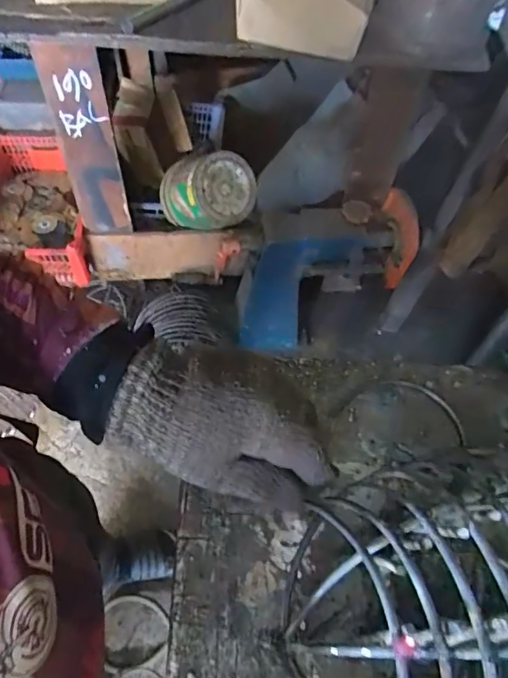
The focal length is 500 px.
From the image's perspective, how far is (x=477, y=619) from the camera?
24.4cm

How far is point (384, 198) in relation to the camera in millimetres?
1216

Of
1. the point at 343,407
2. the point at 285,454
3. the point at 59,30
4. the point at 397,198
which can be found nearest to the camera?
the point at 285,454

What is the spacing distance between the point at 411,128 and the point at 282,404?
46.44 inches

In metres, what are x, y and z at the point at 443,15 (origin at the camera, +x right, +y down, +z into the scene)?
(0.303, -0.519, 0.814)

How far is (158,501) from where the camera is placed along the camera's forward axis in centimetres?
120.9

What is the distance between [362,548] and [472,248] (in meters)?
0.82

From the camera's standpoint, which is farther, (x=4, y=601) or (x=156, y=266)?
(x=156, y=266)

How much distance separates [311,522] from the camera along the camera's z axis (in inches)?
13.93

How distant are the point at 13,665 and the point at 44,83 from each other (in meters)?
1.02

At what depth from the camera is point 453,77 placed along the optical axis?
3.771 ft

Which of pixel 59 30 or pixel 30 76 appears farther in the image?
pixel 30 76

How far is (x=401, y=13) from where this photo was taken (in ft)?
2.80

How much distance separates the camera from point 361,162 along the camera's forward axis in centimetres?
115.4

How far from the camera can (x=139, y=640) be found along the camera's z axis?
1.06 metres

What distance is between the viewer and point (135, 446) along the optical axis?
0.31 meters

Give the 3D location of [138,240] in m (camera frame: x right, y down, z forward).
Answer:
(-0.307, -0.259, 1.306)

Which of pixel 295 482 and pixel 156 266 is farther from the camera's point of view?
pixel 156 266

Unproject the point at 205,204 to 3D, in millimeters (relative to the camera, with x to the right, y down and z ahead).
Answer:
(-116, -321, 1180)

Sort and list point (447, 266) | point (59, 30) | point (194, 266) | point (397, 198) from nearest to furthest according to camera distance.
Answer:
point (59, 30)
point (447, 266)
point (397, 198)
point (194, 266)

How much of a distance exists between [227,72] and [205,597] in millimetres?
1689

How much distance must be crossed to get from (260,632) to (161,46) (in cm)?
89.2

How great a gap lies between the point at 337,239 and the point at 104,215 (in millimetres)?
580
